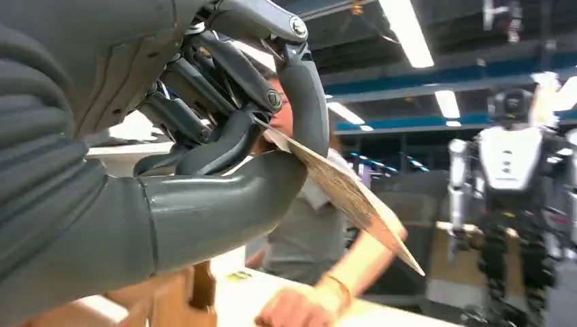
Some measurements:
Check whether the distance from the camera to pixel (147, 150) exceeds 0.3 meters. Yep
